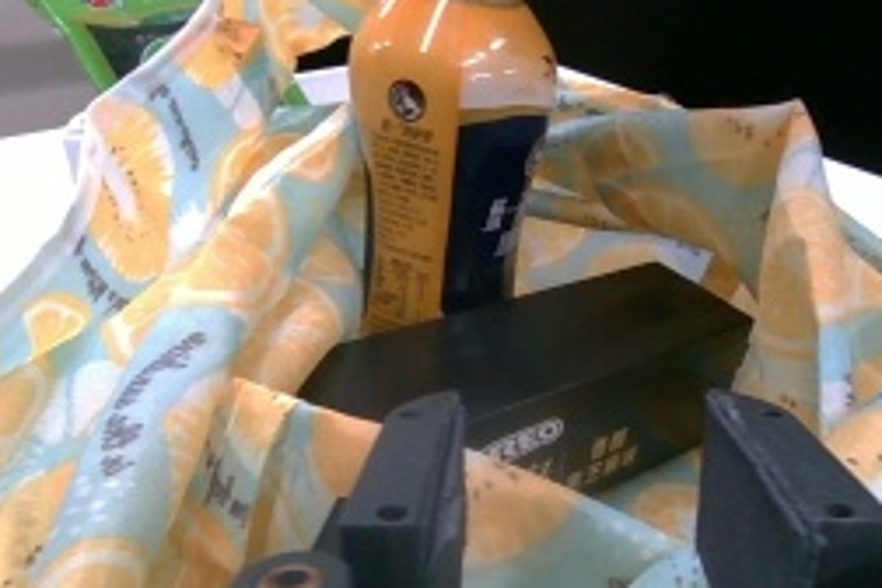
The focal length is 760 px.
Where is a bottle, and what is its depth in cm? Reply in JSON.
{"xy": [453, 64], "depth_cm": 19.4}
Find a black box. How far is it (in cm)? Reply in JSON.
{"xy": [579, 362], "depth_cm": 22.1}
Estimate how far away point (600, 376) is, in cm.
21.8
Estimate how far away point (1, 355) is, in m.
0.15
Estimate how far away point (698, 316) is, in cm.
25.1
